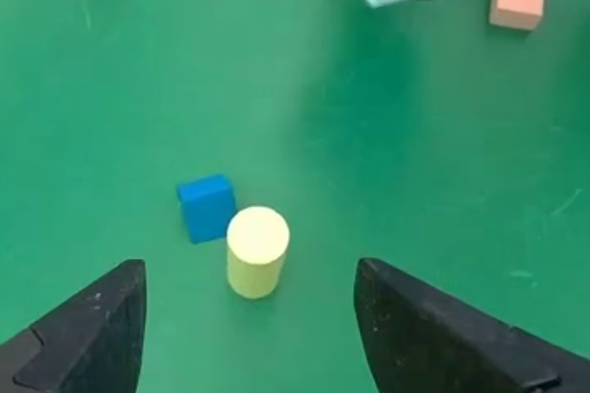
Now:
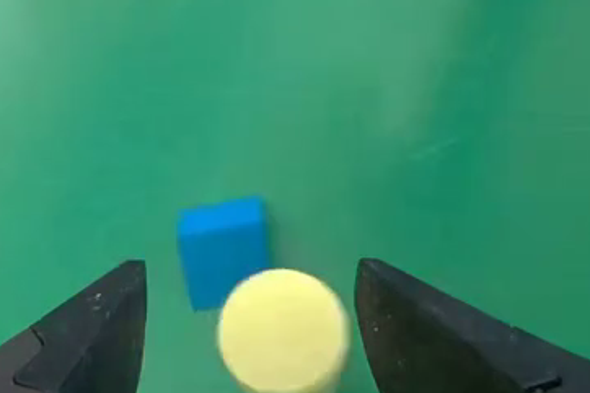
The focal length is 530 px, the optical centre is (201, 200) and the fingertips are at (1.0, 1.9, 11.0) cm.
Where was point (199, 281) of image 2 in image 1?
[197, 225]
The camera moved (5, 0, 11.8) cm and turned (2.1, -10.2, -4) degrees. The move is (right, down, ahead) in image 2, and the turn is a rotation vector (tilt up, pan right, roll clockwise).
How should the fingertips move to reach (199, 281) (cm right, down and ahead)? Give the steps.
Same point in image 1: (197, 225)
Lens distortion: small
Without the rotation = (197, 225) rotated by (-2.1, 10.2, 4) degrees = (290, 248)
Shift in x = 290 − 199 = 91 px
Pixels from centre = 290 − 201 = 89 px
Depth = (focal length × move right − pixels from centre × move ahead) ÷ shift = (530 × 5 − 89 × 11.8) ÷ 91 = (2650 − 1050.2) ÷ 91 = 1599.8 ÷ 91 = 17.6 cm
Right of the camera = (x − centre x) × depth ÷ focal length = (199 − 201) × 17.6 ÷ 530 = -0.1 cm
Down from the camera = (y − centre y) × depth ÷ focal length = (281 − 200) × 17.6 ÷ 530 = 2.7 cm
Offset = (right, down, depth) − fingertips = (-0.1, 2.7, 17.6) − (1.0, 1.9, 11.0) = (-1.1, 0.8, 6.6) cm
If I closed now, would that point be between the fingertips? no
